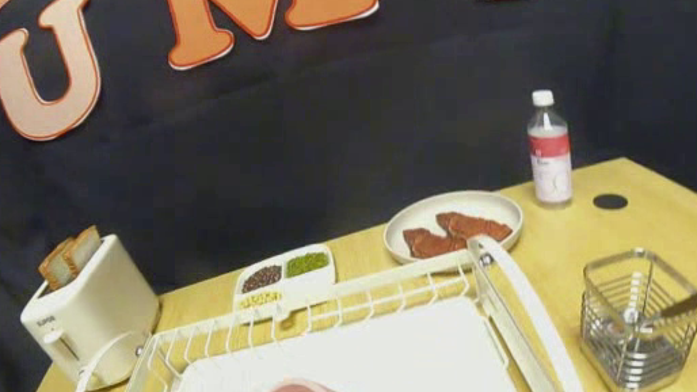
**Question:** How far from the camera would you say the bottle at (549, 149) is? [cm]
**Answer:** Around 54.8cm.

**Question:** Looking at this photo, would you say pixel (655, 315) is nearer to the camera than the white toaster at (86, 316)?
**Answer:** Yes.

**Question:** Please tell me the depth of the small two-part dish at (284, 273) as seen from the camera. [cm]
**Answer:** 62.4cm or so.

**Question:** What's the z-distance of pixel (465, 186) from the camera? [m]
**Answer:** 0.757m or so.

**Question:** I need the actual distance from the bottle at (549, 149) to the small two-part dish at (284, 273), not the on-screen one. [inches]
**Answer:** Straight line: 16.4in.

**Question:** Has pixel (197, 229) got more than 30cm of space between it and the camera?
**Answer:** Yes.

